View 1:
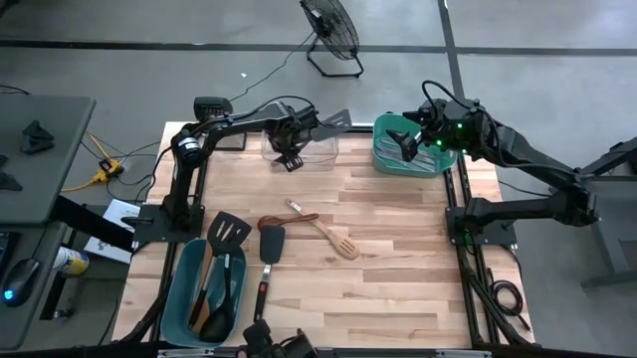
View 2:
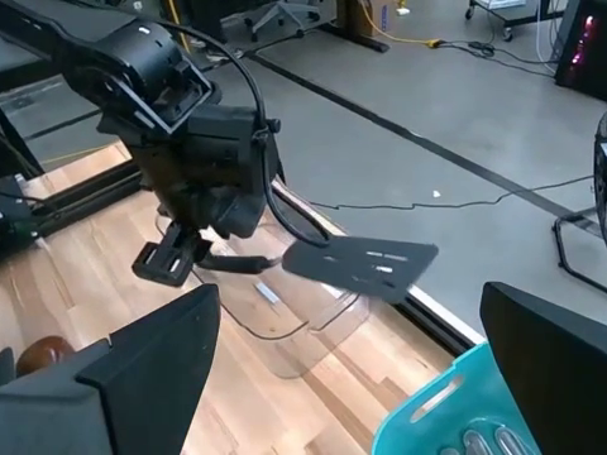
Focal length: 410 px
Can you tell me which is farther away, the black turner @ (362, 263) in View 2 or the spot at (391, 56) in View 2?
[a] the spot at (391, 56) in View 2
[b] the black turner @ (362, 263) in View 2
a
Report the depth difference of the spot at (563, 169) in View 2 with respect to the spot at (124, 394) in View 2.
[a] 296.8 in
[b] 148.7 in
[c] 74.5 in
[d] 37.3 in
c
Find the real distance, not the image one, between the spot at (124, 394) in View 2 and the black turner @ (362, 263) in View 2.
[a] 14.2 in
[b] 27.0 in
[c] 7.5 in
a
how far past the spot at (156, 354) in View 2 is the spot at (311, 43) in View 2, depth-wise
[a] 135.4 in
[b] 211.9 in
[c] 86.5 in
a
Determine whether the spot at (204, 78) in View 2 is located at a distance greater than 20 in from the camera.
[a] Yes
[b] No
b
